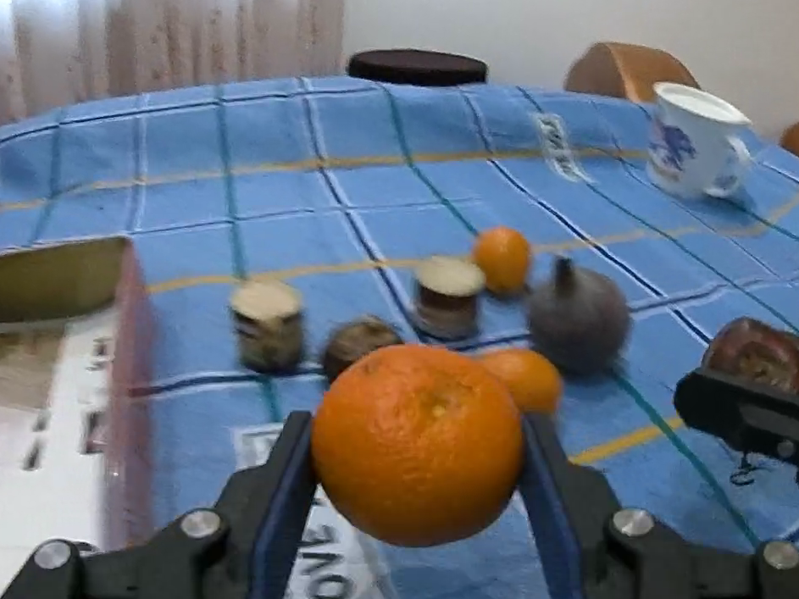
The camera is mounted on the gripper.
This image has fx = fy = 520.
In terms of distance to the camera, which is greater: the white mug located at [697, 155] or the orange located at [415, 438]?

Checking the white mug located at [697, 155] against the orange located at [415, 438], the farther from the camera turns out to be the white mug.

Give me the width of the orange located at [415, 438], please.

The true width of the orange located at [415, 438] is 4.4 cm.

